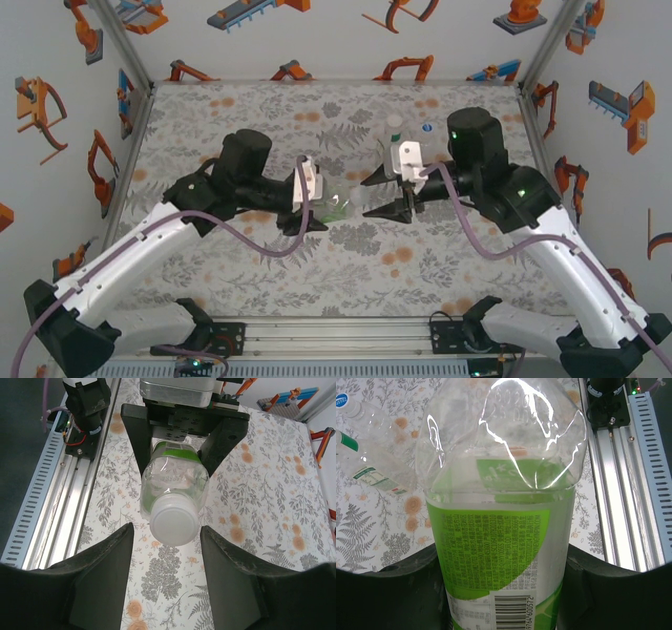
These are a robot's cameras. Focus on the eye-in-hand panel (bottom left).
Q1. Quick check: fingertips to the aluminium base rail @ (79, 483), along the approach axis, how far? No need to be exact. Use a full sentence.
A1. Ignoring sideways offset, the aluminium base rail @ (79, 483) is ahead of the fingertips along the gripper's axis by 0.27 m.

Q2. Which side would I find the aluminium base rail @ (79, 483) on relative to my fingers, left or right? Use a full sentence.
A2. From the hand's current position, the aluminium base rail @ (79, 483) is to the left.

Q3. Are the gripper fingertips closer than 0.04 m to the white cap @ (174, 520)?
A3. Yes

